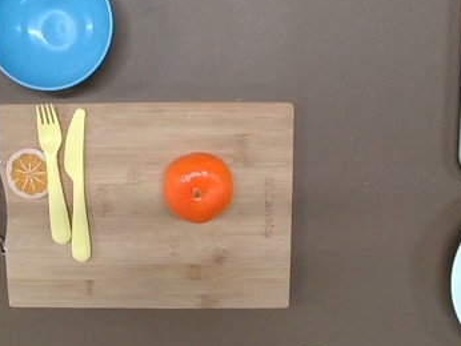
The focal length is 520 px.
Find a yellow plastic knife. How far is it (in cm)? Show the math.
Location: (75, 144)
Opposite edges: (73, 113), (80, 261)
Size in pixels = √((80 - 73)² + (261 - 113)²) = 148 px
Real size ≈ 16.8 cm
Depth = focal length × real size / size in pixels = 520 × 16.8 / 148 = 59.0 cm
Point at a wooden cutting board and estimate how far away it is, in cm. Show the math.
Location: (155, 260)
Opposite edges: (7, 205), (291, 205)
Size in pixels = 291 - 7 = 284 px
Real size ≈ 32.2 cm
Depth = focal length × real size / size in pixels = 520 × 32.2 / 284 = 59.0 cm
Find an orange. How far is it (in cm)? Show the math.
Location: (199, 180)
Opposite edges: (198, 152), (198, 222)
Size in pixels = 222 - 152 = 70 px
Real size ≈ 7.3 cm
Depth = focal length × real size / size in pixels = 520 × 7.3 / 70 = 54.2 cm
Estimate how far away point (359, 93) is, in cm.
57.6
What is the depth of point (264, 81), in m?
0.58
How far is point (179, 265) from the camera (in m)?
0.59
